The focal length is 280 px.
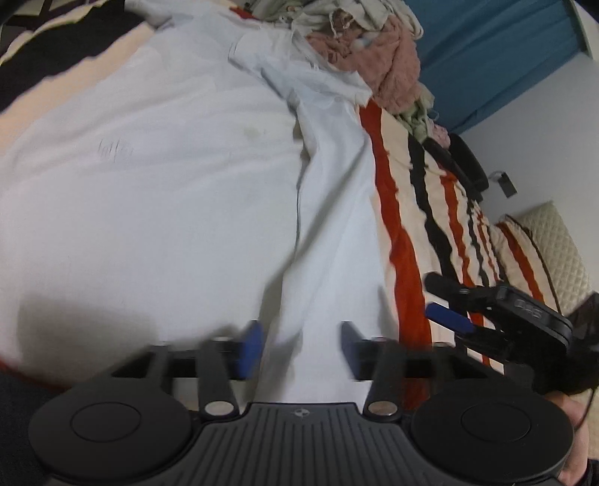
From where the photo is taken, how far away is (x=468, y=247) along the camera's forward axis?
0.77 meters

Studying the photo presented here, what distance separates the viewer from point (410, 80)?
106.7 centimetres

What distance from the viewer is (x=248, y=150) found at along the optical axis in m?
0.26

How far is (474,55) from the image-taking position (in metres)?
1.23

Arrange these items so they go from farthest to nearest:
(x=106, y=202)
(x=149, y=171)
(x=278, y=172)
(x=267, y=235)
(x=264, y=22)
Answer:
(x=264, y=22), (x=278, y=172), (x=267, y=235), (x=149, y=171), (x=106, y=202)

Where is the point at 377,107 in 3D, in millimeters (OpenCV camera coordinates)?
(204, -424, 668)

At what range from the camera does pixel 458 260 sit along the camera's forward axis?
0.63 metres

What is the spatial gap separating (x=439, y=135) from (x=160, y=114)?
1687 millimetres

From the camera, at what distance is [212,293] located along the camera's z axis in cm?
18.7

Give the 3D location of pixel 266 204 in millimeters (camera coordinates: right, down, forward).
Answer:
(-33, -51, 247)

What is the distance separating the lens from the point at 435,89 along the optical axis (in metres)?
1.53

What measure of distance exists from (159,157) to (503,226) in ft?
5.25

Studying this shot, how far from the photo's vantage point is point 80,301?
124 mm

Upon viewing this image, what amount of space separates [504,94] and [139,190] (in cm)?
241.0

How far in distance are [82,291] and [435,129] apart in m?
1.87

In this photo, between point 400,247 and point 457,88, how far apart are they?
6.199 ft

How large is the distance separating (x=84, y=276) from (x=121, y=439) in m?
0.13

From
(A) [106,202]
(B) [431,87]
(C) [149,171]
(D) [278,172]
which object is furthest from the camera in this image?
(B) [431,87]

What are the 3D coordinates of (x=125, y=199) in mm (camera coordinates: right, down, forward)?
(-125, -43, 165)

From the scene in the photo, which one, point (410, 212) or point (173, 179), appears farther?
point (410, 212)

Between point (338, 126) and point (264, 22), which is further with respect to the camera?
point (264, 22)

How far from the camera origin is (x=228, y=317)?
0.19 meters
